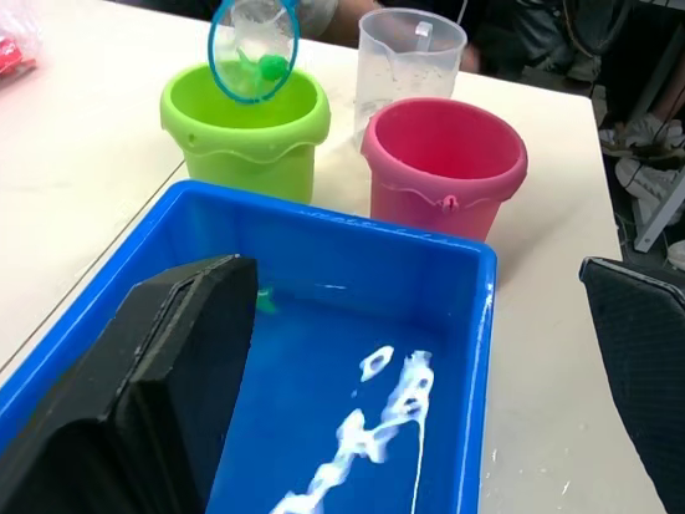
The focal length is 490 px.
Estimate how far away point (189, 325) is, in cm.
6.4
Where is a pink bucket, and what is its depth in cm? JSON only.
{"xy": [448, 161], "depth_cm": 37.4}
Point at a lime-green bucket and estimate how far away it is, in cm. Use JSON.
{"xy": [240, 146], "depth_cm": 29.5}
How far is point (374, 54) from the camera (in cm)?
41.0
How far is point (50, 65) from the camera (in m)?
0.528
